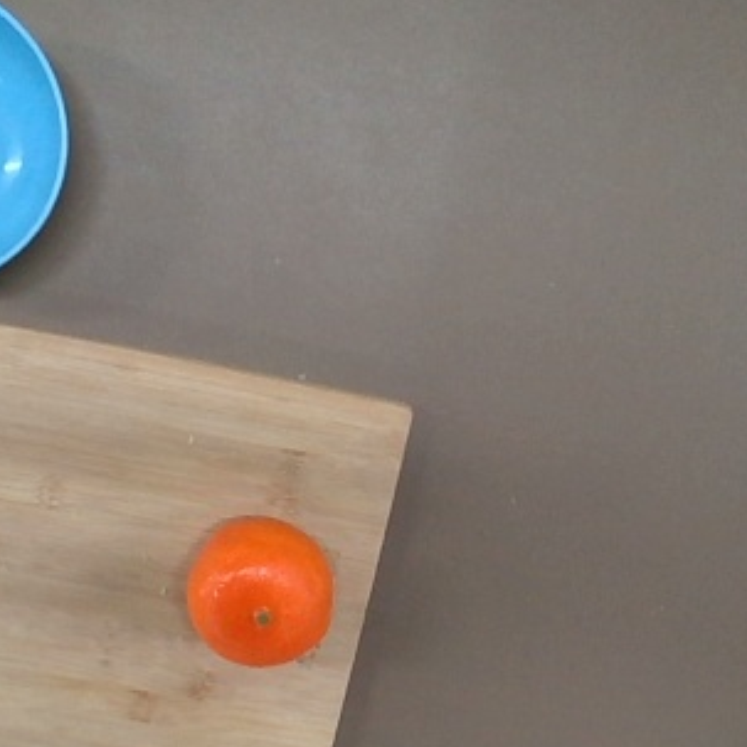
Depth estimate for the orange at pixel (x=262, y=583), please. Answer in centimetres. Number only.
46.2
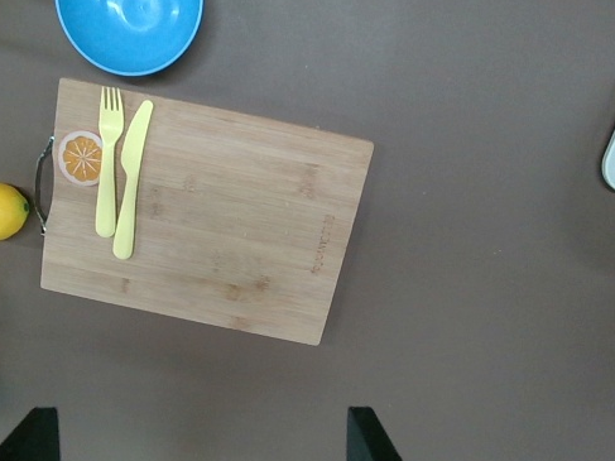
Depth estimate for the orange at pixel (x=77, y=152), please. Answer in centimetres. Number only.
51.4
